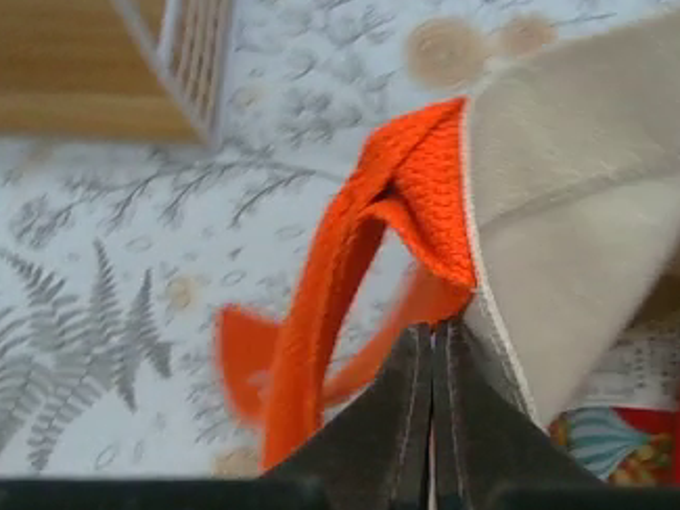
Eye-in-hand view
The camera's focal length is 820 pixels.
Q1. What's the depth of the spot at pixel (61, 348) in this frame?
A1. Approx. 14.5 inches.

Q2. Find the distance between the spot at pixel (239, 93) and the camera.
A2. Approx. 15.4 inches.

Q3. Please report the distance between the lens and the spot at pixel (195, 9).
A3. Approx. 14.2 inches.

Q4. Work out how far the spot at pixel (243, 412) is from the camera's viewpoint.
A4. Approx. 13.8 inches.

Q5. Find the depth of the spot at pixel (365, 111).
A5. Approx. 15.0 inches.

